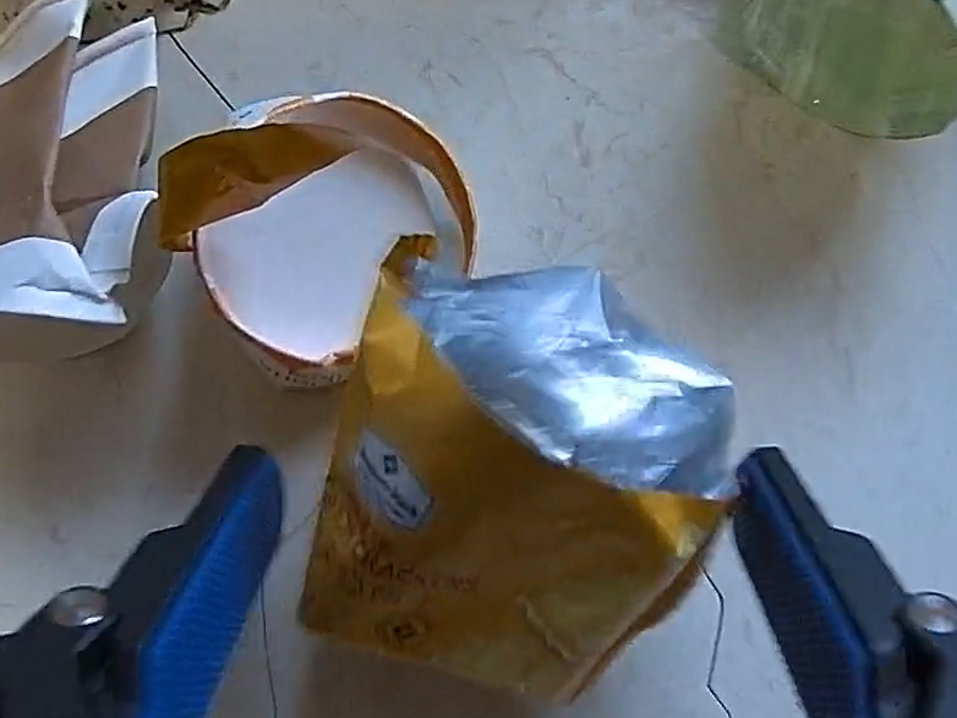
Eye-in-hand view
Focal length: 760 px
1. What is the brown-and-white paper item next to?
It is next to a round paper tub with an orange rim.
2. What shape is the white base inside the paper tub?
It looks round.
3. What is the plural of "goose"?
Geese
4. In the real world, how wide is the crumpled gold foil snack pouch seen at (501,538) in centimeters?
approximately 5.0 cm
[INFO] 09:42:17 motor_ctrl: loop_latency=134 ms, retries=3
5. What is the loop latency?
134 ms
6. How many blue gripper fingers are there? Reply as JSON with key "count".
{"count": 2}
